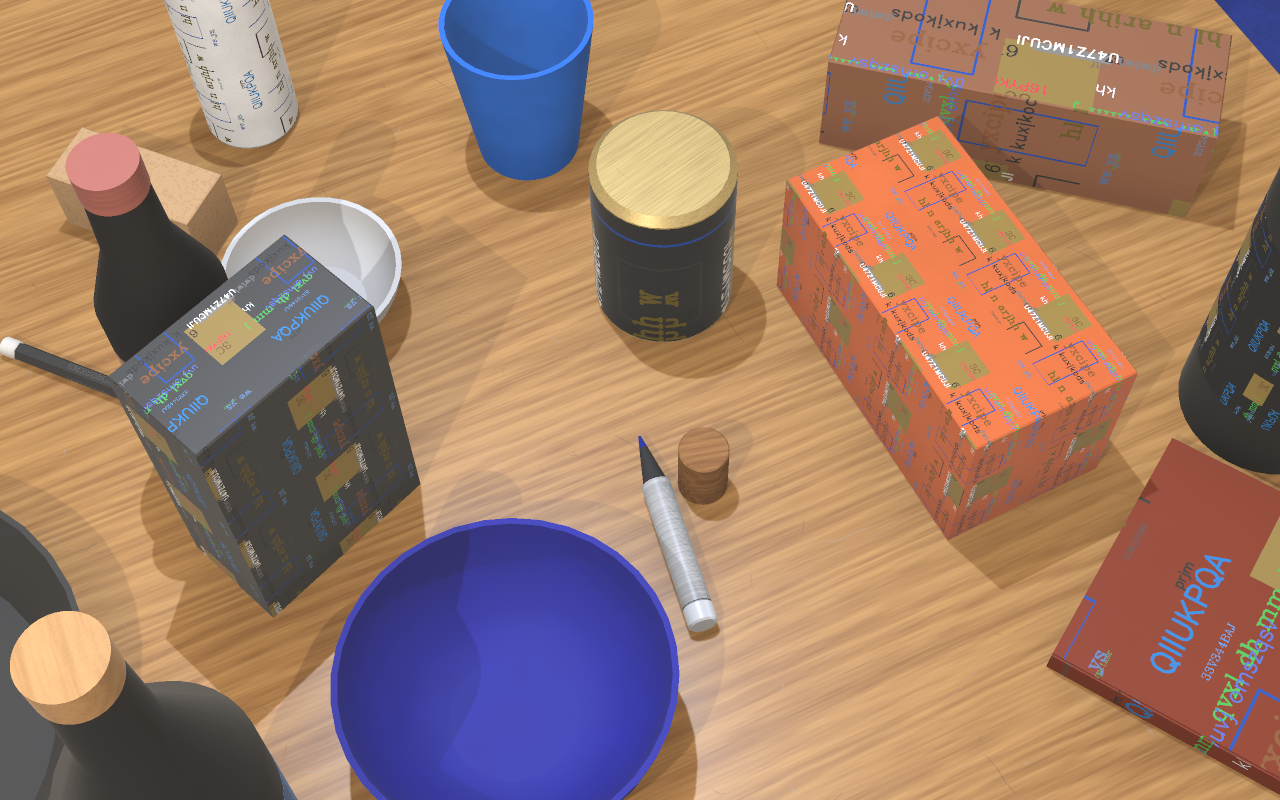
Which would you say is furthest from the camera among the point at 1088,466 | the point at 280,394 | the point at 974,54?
the point at 974,54

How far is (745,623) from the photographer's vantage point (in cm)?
84.6

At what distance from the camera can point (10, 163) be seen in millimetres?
999

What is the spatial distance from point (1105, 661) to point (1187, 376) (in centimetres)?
16.7

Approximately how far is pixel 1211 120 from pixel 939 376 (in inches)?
9.32

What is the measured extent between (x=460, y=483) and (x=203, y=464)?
192 millimetres

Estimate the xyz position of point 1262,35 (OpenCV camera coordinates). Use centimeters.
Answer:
(71.0, -41.6, 197.7)

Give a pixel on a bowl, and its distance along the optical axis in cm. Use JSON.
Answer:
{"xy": [505, 669], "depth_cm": 83.1}

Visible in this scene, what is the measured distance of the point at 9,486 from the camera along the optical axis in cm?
89.1

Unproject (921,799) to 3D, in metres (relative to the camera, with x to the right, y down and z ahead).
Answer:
(0.130, 0.184, 0.800)

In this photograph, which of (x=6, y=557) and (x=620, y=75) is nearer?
(x=6, y=557)

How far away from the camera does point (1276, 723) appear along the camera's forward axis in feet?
2.628

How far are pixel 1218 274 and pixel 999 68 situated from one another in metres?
0.165

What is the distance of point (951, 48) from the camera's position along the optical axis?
941 millimetres

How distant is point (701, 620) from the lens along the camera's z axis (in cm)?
83.2

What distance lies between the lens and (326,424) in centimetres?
77.7

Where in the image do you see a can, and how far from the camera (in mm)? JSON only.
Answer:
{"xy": [663, 224], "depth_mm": 837}

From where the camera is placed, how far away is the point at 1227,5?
2.001 metres
